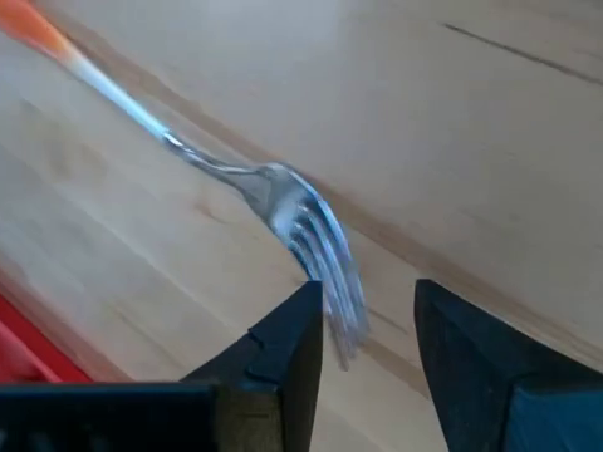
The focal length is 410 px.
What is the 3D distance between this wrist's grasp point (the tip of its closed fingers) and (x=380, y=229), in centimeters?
1.9

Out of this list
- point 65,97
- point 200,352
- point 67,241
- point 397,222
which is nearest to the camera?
point 397,222

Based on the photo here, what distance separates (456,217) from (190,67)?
3.61 inches

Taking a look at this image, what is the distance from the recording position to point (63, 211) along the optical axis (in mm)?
234

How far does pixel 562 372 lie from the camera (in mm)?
58

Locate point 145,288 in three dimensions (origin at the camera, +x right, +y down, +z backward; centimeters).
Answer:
(-8.0, 3.2, -21.8)

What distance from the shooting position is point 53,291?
31.0 cm

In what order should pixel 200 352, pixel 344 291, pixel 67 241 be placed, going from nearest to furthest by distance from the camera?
pixel 344 291, pixel 200 352, pixel 67 241

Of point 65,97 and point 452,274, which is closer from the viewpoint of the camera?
point 452,274

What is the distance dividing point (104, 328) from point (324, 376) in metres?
0.184

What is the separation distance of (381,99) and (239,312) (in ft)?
0.369

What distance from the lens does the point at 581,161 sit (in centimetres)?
7.6

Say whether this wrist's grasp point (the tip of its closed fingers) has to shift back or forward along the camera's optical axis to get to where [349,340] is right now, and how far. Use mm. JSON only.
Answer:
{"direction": "forward", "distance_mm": 32}

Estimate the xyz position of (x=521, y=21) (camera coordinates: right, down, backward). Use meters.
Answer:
(0.041, -0.038, -0.072)

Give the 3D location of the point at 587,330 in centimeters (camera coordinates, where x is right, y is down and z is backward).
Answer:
(6.7, 2.5, -9.0)

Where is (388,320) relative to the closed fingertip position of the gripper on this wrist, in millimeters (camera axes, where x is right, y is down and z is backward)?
(8, 11, -18)

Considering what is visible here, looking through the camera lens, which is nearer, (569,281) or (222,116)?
(569,281)

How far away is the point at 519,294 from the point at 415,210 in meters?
0.033

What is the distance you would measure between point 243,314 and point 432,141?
0.372 feet

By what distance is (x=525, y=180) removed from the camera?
84mm

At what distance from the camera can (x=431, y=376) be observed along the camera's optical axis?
90mm

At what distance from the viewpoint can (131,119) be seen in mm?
159

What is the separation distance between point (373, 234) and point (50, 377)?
0.339 meters

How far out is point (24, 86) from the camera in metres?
0.196

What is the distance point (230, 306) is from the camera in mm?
177

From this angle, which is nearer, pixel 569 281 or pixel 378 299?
pixel 569 281

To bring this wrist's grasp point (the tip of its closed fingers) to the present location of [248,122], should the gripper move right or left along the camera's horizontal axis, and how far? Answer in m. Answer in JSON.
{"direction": "left", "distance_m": 0.035}
